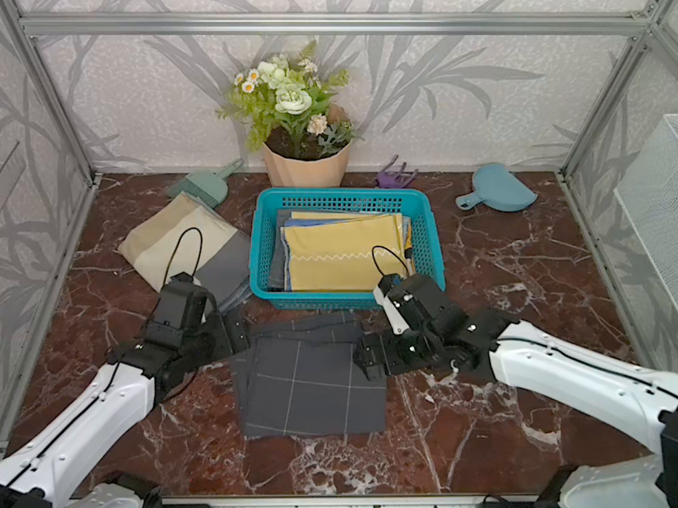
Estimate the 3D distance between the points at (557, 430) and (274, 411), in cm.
47.4
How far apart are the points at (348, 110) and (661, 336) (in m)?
0.769
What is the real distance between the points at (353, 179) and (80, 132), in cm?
64.8
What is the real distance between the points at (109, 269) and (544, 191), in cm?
100.2
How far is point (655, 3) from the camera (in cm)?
93.1
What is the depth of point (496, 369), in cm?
58.2
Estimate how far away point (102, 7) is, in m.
0.956
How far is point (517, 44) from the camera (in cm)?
102.8
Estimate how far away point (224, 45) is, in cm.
102.1
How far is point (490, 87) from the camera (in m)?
1.107
